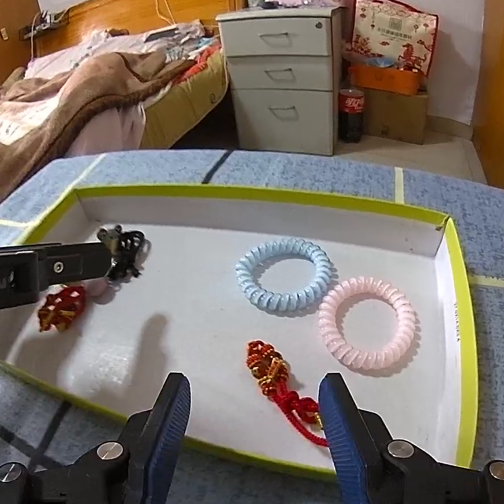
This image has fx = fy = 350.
Which is the shorter object by length in real life, the pink coil seen at x=354, y=358 or the cardboard box seen at x=395, y=116?
the pink coil
Which direction, right or left, gets the pink coil seen at x=354, y=358 over to the blue coil seen at x=265, y=299?
left
Pretend the robot grabs the blue coil seen at x=265, y=299 and brings it to the cardboard box seen at x=395, y=116. Does the gripper carry it left or right in the frame?
right
